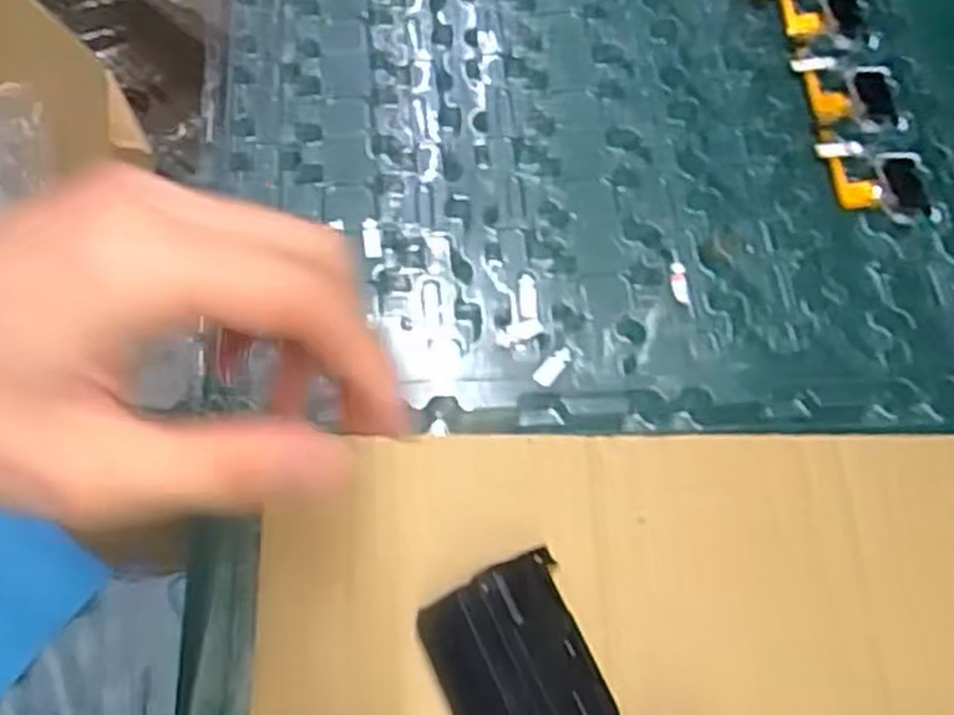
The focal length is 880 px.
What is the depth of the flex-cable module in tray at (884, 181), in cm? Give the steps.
Edge pixels: (818, 132), (939, 221)
Actual size ~ 6.0 cm
Size in pixels = sqrt((939 - 818)**2 + (221 - 132)**2) = 150 px
Distance = focal length * actual size / size in pixels = 880 * 6.0 / 150 = 35.2 cm
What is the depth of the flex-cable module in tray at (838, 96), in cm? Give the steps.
Edge pixels: (790, 61), (898, 123)
Actual size ~ 5.1 cm
Size in pixels = sqrt((898 - 790)**2 + (123 - 61)**2) = 125 px
Distance = focal length * actual size / size in pixels = 880 * 5.1 / 125 = 35.9 cm
